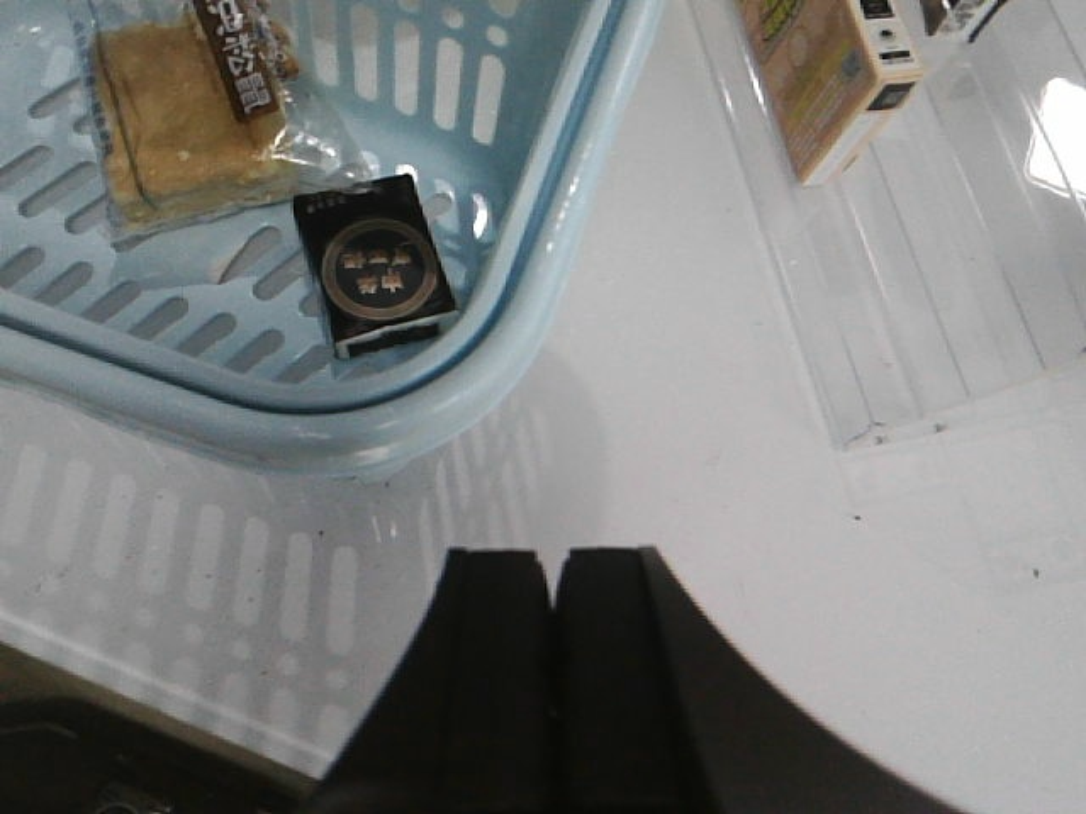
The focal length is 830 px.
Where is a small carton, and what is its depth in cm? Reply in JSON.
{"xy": [832, 77], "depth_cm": 40.2}
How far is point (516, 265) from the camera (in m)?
0.20
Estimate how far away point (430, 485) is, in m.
0.37
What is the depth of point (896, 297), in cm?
43.8
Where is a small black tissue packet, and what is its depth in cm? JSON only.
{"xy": [375, 267], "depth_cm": 36.6}
